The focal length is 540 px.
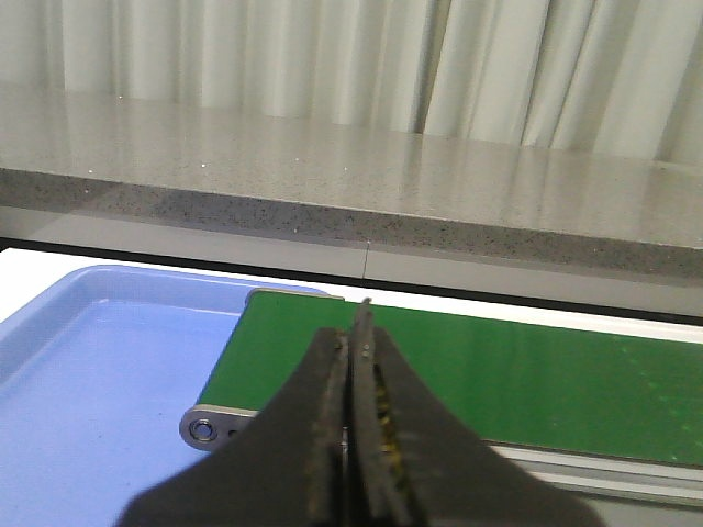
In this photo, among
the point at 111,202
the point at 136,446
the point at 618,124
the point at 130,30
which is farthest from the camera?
the point at 618,124

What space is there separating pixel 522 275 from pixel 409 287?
0.131 m

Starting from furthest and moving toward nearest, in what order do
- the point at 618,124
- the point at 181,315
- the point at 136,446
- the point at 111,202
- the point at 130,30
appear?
the point at 618,124 → the point at 130,30 → the point at 111,202 → the point at 181,315 → the point at 136,446

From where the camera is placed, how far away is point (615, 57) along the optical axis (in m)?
1.124

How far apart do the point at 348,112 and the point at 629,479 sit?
95.2 centimetres

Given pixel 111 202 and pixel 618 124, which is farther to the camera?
pixel 618 124

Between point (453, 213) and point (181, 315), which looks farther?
point (453, 213)

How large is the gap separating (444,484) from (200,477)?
0.091ft

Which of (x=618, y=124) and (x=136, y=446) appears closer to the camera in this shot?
(x=136, y=446)

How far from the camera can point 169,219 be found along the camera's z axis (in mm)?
613

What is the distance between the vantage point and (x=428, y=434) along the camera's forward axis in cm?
7.4

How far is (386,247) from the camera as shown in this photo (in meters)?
0.617

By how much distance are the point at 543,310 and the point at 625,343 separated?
194 mm

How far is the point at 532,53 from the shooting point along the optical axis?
110.5 cm

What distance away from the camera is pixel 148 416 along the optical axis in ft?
1.258

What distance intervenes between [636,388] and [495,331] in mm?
101

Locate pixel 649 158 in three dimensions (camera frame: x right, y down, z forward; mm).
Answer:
(602, -163, 1100)

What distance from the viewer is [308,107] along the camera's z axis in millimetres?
1146

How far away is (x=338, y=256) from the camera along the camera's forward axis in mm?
628

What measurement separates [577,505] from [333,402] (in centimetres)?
4.0

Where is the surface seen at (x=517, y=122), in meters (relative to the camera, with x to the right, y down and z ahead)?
(0.355, -0.250, 1.160)

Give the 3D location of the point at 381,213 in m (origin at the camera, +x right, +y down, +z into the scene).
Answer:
(0.033, -0.029, 0.599)

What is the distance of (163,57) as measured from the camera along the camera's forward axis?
42.50 inches
